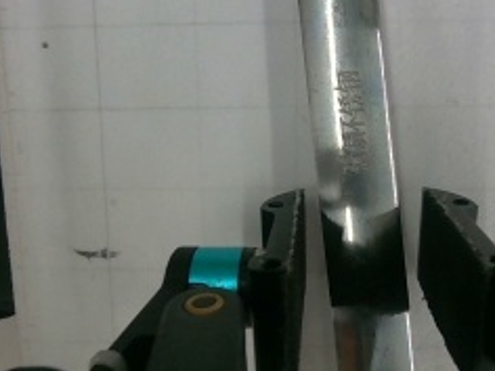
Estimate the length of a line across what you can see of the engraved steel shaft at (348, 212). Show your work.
Real size ≈ 1.7 cm
Edge pixels: (322, 215), (397, 207)
Apparent size = √((397 − 322)² + (215 − 207)²) = 75 px
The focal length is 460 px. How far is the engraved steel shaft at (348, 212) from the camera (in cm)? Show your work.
Depth = focal length × real size ÷ apparent size = 460 × 1.7 ÷ 75 = 10.4 cm
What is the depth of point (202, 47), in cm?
10.6
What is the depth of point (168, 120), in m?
0.11
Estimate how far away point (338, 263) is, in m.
0.09
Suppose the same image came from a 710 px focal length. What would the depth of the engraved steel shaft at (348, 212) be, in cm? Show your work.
Depth = focal length × real size ÷ apparent size = 710 × 1.7 ÷ 75 = 16.1 cm
